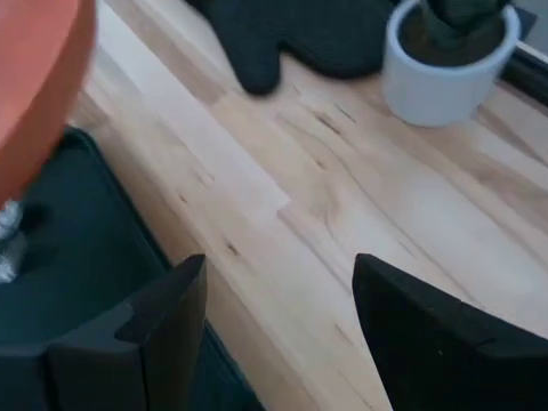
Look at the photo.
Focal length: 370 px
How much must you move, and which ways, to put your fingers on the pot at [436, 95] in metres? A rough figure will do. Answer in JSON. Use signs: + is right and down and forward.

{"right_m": 0.15, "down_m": -0.03, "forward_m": 0.23}

